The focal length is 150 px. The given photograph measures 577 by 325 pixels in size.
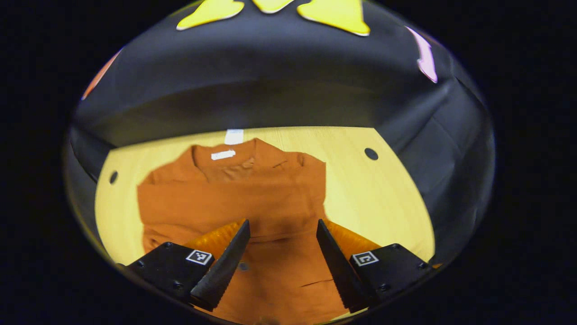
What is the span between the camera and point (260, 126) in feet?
1.271

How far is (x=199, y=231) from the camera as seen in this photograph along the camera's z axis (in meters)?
0.195

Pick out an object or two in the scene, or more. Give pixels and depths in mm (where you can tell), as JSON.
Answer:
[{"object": "orange garment", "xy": [234, 198], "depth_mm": 242}, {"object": "table", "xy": [369, 194]}]

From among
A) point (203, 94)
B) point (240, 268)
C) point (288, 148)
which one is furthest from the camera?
point (288, 148)

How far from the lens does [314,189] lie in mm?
283

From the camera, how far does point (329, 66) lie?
0.240 metres

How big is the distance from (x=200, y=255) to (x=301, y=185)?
23.3 centimetres

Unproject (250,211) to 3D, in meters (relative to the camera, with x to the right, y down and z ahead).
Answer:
(-0.062, 0.088, 0.231)

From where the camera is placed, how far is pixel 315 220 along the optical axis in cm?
24.4

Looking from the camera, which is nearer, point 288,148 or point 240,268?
point 240,268

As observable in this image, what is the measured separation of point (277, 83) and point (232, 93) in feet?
0.341

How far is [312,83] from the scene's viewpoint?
0.933ft

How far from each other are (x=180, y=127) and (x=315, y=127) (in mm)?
401

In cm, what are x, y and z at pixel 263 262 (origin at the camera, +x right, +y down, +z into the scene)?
(-3.8, 17.8, 18.1)

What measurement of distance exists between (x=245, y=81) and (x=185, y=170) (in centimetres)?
25.2

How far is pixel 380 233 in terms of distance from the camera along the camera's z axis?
25.8 cm

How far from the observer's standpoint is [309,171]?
321mm

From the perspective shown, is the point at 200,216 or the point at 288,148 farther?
the point at 288,148
